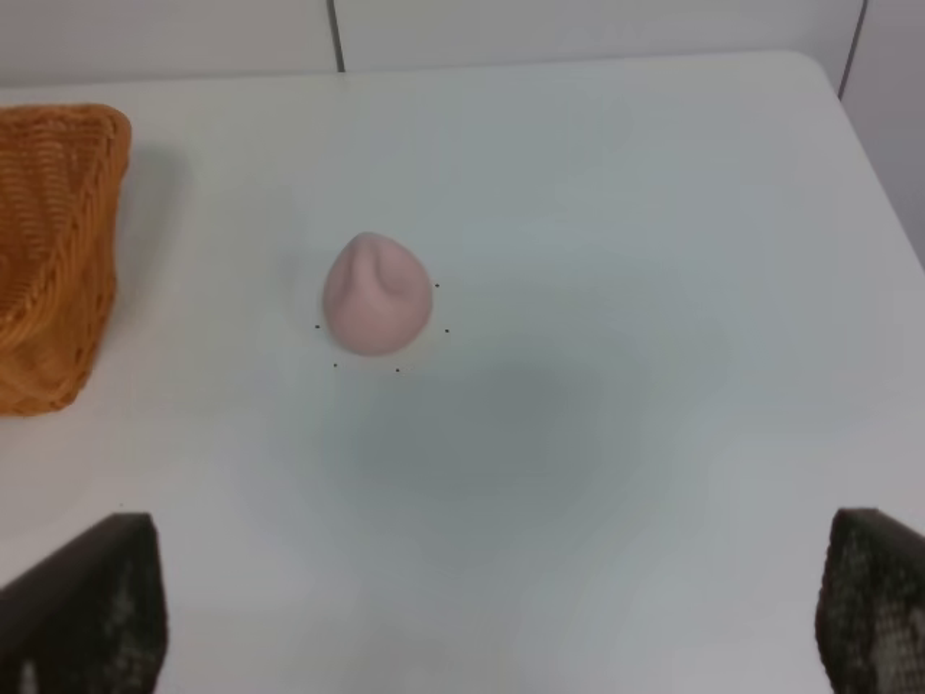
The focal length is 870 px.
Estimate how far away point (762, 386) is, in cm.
45.9
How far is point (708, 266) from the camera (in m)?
0.523
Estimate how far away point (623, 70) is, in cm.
67.2
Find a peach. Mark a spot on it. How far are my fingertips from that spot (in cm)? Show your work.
Where the fingertips would meet: pixel (493, 576), depth ≈ 12.0 cm
Peach: pixel (377, 294), depth ≈ 47.3 cm
Forward = object depth - fingertip depth = 47.3 - 12.0 = 35.3 cm
Right of the fingertips ≈ -4.9 cm
Down from the fingertips ≈ -6.2 cm
Total distance = √(forward² + right² + down²) = √(35.3² + (-4.9)² + (-6.2)²) = 36.2 cm
